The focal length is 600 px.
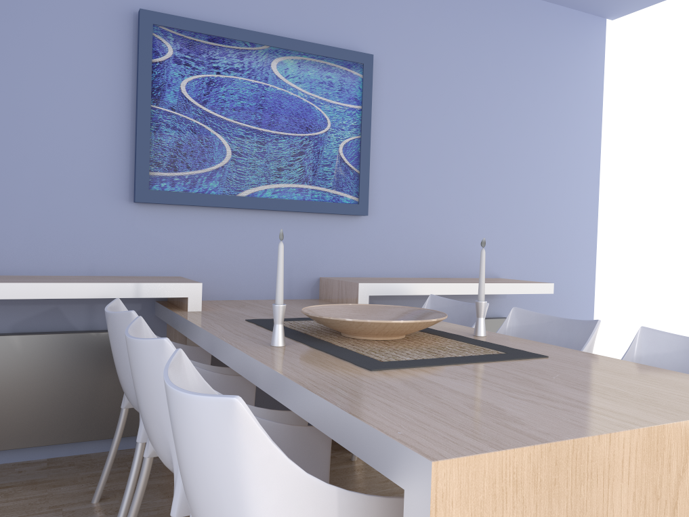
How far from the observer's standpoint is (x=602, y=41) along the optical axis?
4276mm

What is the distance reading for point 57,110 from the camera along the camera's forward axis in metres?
2.72

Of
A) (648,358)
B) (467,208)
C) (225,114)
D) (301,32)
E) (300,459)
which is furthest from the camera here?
(467,208)

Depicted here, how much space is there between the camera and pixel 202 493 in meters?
1.00

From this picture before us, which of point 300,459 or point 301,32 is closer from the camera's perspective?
point 300,459

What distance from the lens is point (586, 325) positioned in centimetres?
218

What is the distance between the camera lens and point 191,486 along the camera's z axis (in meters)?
1.04

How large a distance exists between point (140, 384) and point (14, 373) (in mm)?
1433

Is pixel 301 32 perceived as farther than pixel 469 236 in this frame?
No

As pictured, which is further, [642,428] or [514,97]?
[514,97]

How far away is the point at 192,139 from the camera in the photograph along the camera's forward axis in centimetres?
293

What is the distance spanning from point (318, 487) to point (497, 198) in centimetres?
320

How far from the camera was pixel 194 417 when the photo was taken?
0.97 m

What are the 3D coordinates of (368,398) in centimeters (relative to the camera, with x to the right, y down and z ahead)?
(5, 28, 120)

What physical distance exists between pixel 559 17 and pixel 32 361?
12.5ft

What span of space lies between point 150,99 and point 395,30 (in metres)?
1.51

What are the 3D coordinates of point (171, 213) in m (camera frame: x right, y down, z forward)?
(-0.86, -0.22, 2.97)

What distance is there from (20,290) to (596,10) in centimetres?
395

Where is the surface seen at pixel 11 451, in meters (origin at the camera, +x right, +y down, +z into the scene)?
(-1.49, 0.86, 2.69)

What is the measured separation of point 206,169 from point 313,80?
2.49 feet

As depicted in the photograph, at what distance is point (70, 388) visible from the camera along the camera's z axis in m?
2.71

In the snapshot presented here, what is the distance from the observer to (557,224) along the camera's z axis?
414 centimetres

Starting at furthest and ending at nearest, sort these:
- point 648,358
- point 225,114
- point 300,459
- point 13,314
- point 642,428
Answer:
1. point 225,114
2. point 13,314
3. point 648,358
4. point 300,459
5. point 642,428
